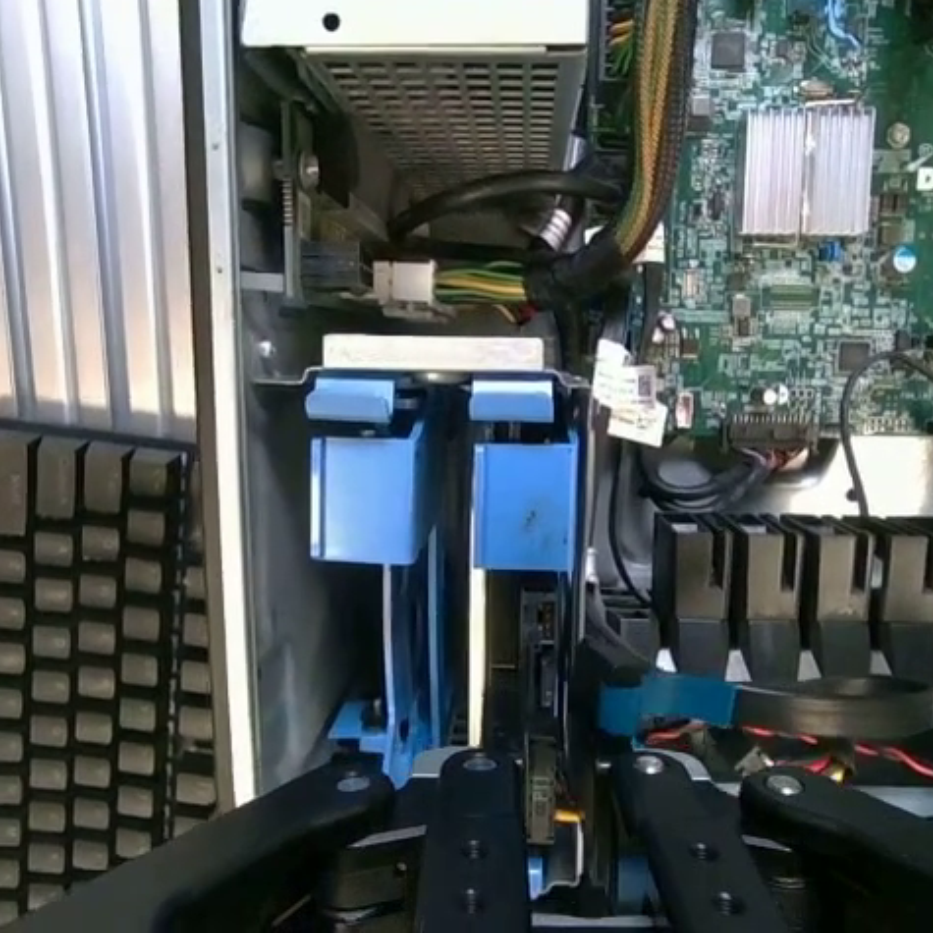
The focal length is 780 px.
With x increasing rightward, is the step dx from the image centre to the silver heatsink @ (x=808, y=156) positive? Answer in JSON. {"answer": "yes"}
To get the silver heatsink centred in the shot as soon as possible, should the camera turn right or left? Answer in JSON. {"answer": "right"}
